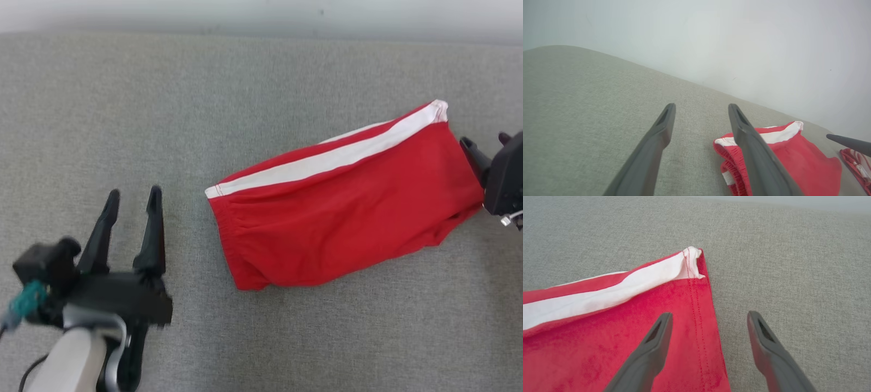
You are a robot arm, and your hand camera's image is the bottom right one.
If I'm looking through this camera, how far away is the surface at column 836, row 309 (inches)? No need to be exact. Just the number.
6
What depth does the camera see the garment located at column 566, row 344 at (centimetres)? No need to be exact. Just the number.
16
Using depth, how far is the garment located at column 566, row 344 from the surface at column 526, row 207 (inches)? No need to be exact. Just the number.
10
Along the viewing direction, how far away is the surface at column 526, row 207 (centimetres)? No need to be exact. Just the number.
29
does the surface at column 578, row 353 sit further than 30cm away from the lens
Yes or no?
No.
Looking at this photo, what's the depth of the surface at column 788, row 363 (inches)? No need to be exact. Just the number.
3
